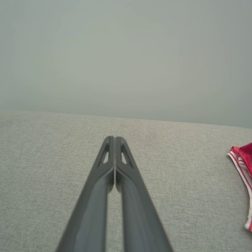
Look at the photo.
ok so point 60,189 and point 16,75, which one is further away from the camera in this shot
point 16,75
please estimate depth for point 2,88
28.2 in
What depth does the camera see point 246,140 at?
16.1 in
From where the camera is, is point 164,19 the more distant one compared to point 171,108? (yes/no)
no
Find the depth of point 206,232.
8.5 in
How far are point 171,108 and point 2,88 from each other?
28.9 in
